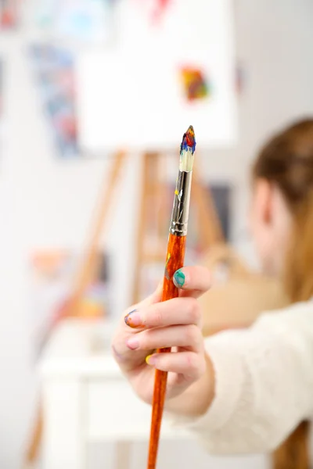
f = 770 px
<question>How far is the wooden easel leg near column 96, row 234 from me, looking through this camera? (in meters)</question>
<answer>2.164 m.</answer>
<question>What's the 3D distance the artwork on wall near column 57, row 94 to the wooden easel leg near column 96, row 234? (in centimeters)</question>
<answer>57.7 cm.</answer>
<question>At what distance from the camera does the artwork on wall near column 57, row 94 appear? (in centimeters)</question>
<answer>248.7 cm.</answer>
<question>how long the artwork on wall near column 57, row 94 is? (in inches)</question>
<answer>14.6 in.</answer>
